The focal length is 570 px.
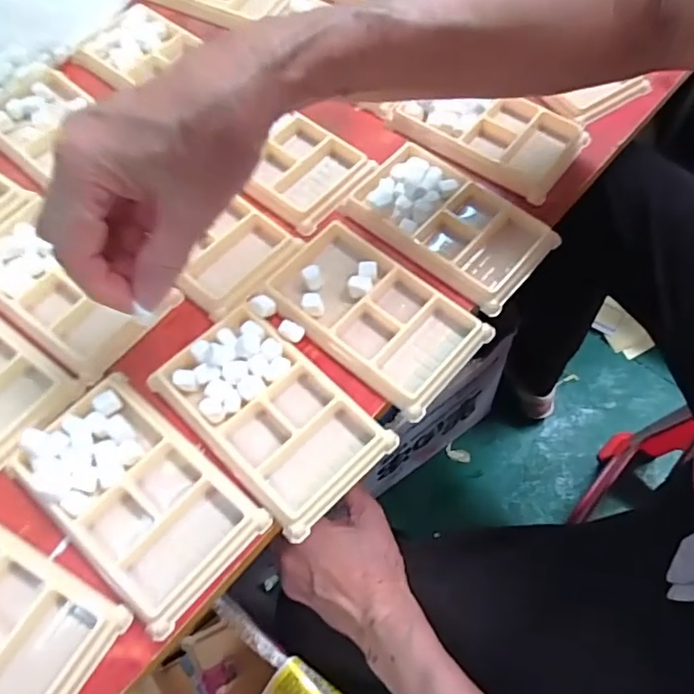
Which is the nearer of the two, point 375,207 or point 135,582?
point 135,582

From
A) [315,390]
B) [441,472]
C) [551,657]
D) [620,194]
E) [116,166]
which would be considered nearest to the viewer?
[116,166]

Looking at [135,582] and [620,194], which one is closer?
[135,582]

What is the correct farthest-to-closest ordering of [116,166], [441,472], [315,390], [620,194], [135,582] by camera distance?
[441,472] > [620,194] > [315,390] > [135,582] > [116,166]

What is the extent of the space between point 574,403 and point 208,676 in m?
0.770

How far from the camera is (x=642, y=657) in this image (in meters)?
0.374

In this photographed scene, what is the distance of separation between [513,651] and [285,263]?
319 mm

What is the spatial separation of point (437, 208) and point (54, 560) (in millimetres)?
314

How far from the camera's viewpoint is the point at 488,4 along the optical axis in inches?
10.90

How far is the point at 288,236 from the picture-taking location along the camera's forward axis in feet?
1.301

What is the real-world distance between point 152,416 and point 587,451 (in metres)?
0.844

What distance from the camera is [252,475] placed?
1.061ft

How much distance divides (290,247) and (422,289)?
3.73 inches

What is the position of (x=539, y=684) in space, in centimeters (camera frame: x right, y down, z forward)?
(13.7, 23.8, 37.7)

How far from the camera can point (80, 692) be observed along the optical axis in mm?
286

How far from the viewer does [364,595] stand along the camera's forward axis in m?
0.383

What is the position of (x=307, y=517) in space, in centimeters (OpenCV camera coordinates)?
(-2.0, 9.4, 31.0)

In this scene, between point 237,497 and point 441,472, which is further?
point 441,472

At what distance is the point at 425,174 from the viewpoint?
411 mm

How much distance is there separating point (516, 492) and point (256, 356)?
739mm

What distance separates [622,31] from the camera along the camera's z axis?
30.2 cm

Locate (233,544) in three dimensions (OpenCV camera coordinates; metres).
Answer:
(-0.059, 0.106, 0.308)

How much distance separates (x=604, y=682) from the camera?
370mm
